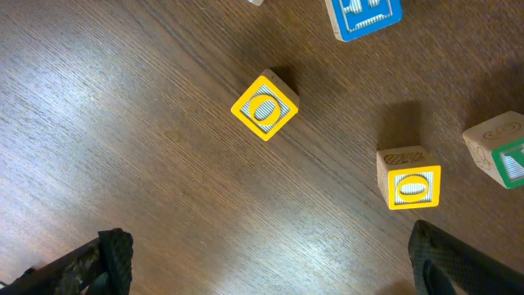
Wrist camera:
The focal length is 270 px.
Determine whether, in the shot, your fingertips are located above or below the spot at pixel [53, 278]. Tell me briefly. The fingertips appear above the spot at pixel [53, 278] in the shot.
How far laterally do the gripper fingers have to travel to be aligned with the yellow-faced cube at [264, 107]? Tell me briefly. Roughly 0.1 inches right.
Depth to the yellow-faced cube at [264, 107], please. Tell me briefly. 6.3 inches, roughly.
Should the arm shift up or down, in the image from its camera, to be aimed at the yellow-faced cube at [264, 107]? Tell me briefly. Up.
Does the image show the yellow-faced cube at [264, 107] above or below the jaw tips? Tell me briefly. The yellow-faced cube at [264, 107] appears above the jaw tips in the image.
